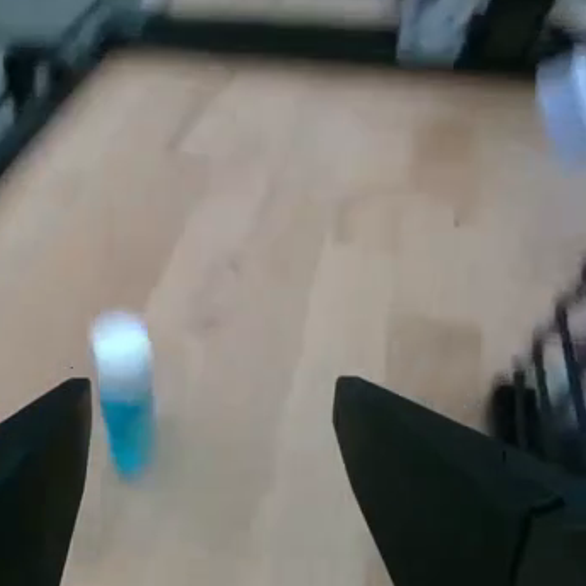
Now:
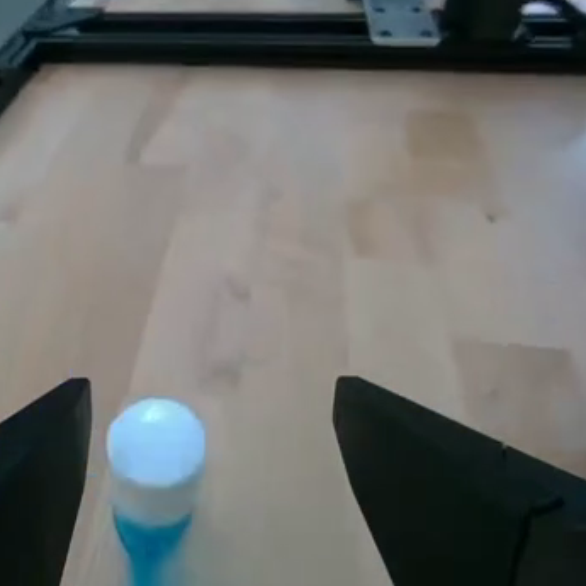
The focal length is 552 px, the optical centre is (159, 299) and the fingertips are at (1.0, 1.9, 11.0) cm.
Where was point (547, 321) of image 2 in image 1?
[473, 306]
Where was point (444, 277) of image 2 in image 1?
[401, 267]
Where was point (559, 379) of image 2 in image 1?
[466, 350]
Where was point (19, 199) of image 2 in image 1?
[74, 181]
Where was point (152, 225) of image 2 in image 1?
[175, 208]
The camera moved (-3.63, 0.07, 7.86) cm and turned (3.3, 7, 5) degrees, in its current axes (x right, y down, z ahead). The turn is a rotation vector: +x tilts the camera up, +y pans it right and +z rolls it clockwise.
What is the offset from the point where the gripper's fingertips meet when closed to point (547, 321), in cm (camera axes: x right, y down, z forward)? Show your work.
Same point in image 1: (473, 306)
Lens distortion: small
With the camera's turn undone = (473, 306) rotated by (-3.3, -7, -5) degrees = (390, 313)
Parallax in x = 390 - 547 = -157 px
Pixels from centre = 390 - 159 = 231 px
Depth = (focal length * move right - pixels from centre * move ahead) / parallax = (552 * (-3.63) - 231 * 7.86) / (-157) = (-2003.76 - 1815.66) / (-157) = -3819.42 / (-157) = 24.3 cm
Right of the camera ≈ 17.3 cm
Down from the camera ≈ 1.0 cm
Offset = (right, down, depth) - fingertips = (17.3, 1.0, 24.3) - (1.0, 1.9, 11.0) = (16.3, -0.9, 13.3) cm
Between the fingers? no
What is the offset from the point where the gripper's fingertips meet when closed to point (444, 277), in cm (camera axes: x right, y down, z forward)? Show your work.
Same point in image 1: (401, 267)
Lens distortion: small
With the camera's turn undone = (401, 267) rotated by (-3.3, -7, -5) degrees = (322, 282)
Parallax in x = 322 - 444 = -122 px
Pixels from centre = 322 - 159 = 163 px
Depth = (focal length * move right - pixels from centre * move ahead) / parallax = (552 * (-3.63) - 163 * 7.86) / (-122) = (-2003.76 - 1281.18) / (-122) = -3284.94 / (-122) = 26.9 cm
Right of the camera = (x - centre x) * depth / focal length = (444 - 159) * 26.9 / 552 = 13.9 cm
Down from the camera = (y - centre y) * depth / focal length = (277 - 299) * 26.9 / 552 = -1.1 cm
Offset = (right, down, depth) - fingertips = (13.9, -1.1, 26.9) - (1.0, 1.9, 11.0) = (12.9, -3.0, 15.9) cm
Between the fingers? no
